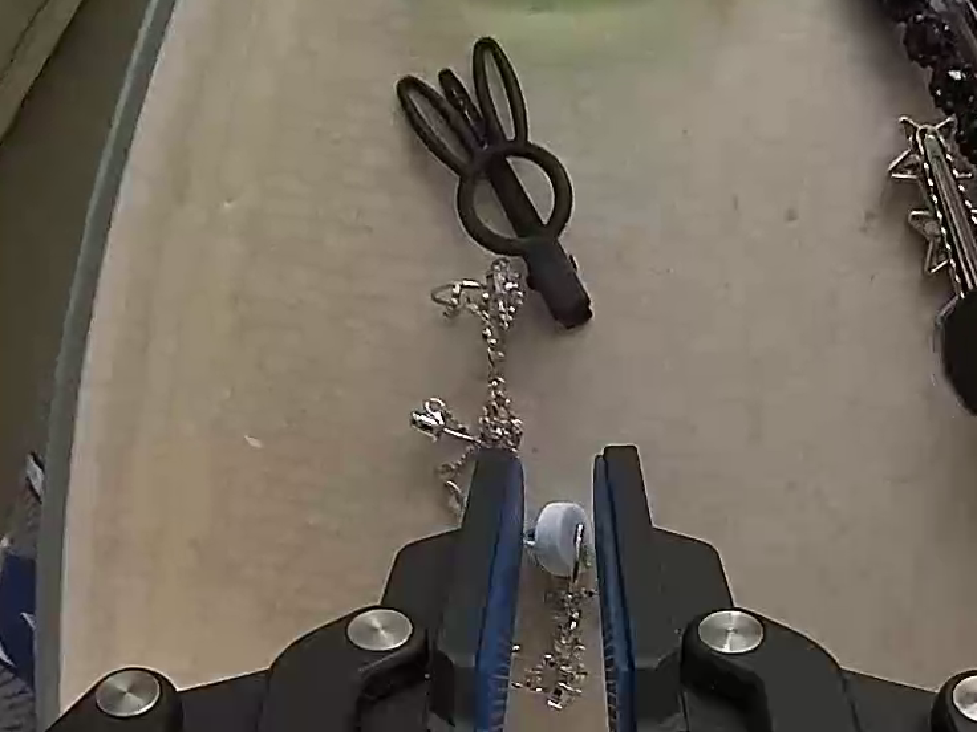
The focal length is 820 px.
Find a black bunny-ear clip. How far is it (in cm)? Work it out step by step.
Pixel: (501, 186)
Endpoints: (446, 70), (578, 327)
Size in the image = √((578 - 446)² + (327 - 70)²) = 289 px
Physical size ≈ 5.3 cm
Distance from the camera = focal length · physical size / size in the image = 820 · 5.3 / 289 = 15.0 cm
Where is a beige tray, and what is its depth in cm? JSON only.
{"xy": [235, 100], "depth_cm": 14.6}
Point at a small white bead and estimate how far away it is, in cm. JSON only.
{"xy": [556, 531], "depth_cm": 12.9}
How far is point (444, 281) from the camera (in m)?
0.143
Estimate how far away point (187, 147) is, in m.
0.137
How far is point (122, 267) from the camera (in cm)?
12.1
